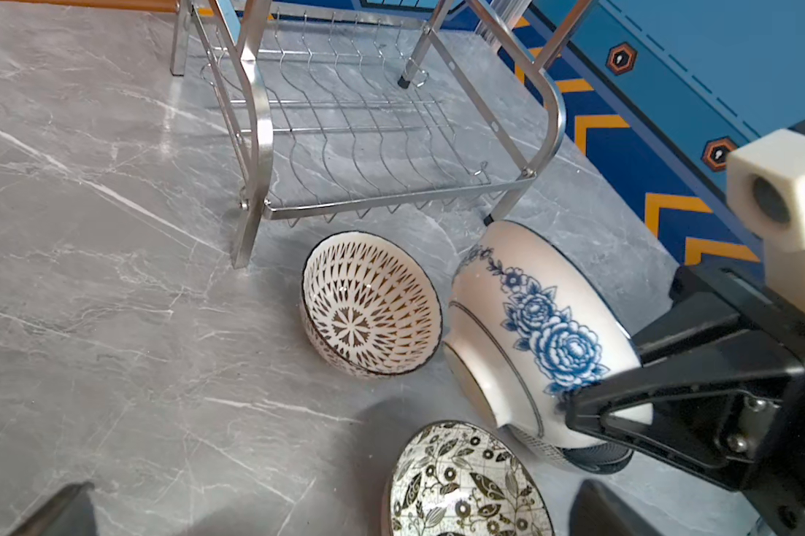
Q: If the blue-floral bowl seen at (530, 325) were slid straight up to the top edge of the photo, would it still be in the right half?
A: yes
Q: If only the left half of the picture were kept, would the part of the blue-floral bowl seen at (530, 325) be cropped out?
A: yes
